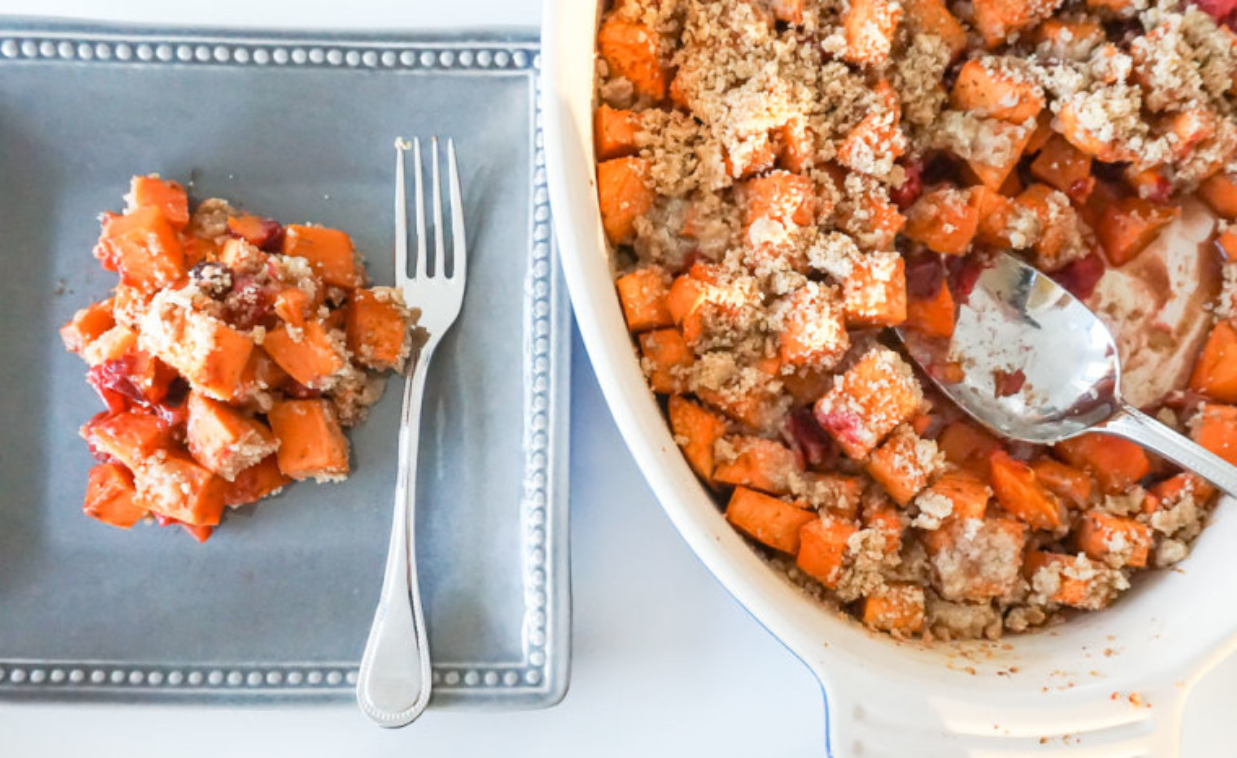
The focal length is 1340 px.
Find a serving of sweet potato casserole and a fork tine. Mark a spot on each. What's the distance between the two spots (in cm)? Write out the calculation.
Serving of sweet potato casserole: at (223, 358), depth ≈ 41.7 cm
Fork tine: at (456, 215), depth ≈ 45.7 cm
Difference in the image plane ≈ 8.4 cm
Depth difference = 45.7 - 41.7 = 4.0 cm
Total distance = √(difference in the image plane² + depth difference²) = √(8.4² + 4.0²) = 9.3 cm
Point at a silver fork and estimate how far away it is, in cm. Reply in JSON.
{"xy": [401, 591], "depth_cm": 44.0}
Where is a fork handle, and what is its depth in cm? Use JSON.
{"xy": [402, 594], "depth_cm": 44.0}
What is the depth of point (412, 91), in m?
0.459
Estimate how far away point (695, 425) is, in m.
0.405
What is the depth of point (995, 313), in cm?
43.7
